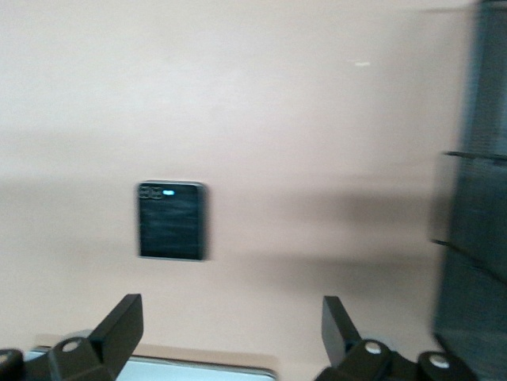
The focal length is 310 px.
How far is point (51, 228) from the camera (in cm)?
34.9
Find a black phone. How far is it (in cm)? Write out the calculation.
Pixel: (171, 221)
Edge pixels: (172, 181), (172, 259)
Apparent size = 259 - 181 = 78 px
Real size ≈ 8.7 cm
Distance = focal length · real size / apparent size = 310 · 8.7 / 78 = 34.6 cm
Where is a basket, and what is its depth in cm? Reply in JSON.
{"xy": [476, 198], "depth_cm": 29.2}
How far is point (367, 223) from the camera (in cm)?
31.2
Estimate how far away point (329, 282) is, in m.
0.326
